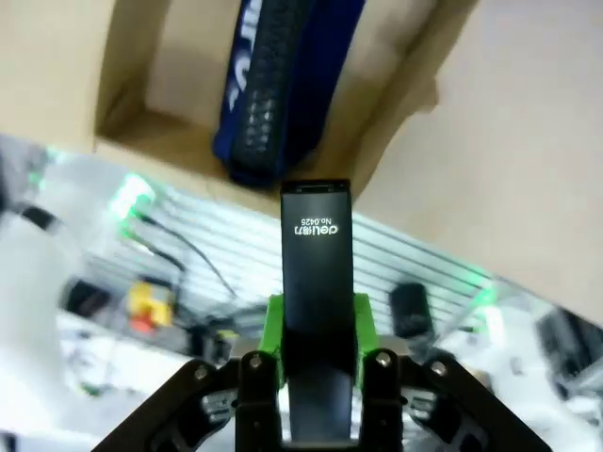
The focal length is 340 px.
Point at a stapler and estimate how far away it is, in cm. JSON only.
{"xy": [318, 282], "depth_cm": 13.4}
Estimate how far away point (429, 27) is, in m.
0.20
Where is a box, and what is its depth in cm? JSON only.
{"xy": [128, 85], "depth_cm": 21.2}
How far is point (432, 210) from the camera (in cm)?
32.4
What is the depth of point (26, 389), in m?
0.20
